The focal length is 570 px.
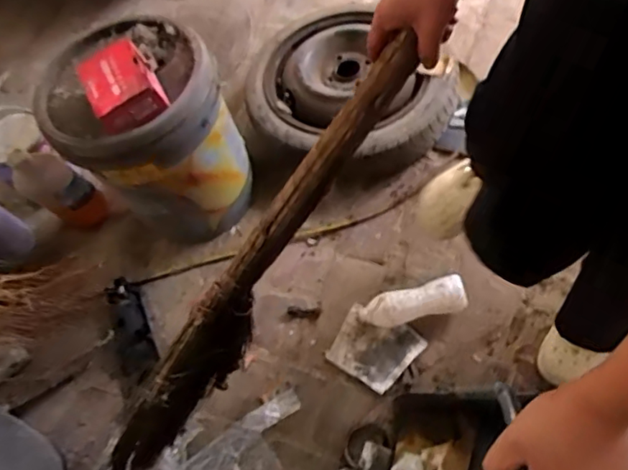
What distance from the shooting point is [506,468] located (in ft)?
1.34

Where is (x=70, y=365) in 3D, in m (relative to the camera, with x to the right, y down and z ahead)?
(-0.439, 0.237, 1.089)

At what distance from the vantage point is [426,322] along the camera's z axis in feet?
3.36

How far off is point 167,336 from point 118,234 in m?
0.26

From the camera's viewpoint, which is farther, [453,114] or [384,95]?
[453,114]

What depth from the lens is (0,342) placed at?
102.1 cm

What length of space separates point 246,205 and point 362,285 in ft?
1.00

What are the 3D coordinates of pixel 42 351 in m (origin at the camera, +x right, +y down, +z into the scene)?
(-0.484, 0.209, 1.079)

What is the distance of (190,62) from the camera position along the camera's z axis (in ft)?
3.21

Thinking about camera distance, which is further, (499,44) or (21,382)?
(499,44)

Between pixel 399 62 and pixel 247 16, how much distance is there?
3.425ft

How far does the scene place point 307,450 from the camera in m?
0.96

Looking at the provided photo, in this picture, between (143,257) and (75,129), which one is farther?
(143,257)

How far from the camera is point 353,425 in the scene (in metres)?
0.96

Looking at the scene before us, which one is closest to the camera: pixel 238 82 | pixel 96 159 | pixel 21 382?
pixel 96 159

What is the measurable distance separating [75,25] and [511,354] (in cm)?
149.1

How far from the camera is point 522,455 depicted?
0.40 m

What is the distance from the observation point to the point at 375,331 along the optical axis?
1.04 meters

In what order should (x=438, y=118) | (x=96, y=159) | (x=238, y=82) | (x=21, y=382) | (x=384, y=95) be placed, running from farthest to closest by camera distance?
(x=238, y=82), (x=438, y=118), (x=21, y=382), (x=96, y=159), (x=384, y=95)

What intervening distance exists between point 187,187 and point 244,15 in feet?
2.20

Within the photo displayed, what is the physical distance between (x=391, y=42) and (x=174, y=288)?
2.435ft

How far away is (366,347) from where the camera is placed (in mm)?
1023

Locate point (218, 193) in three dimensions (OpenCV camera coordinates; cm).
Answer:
(-18.2, -8.1, 110.8)
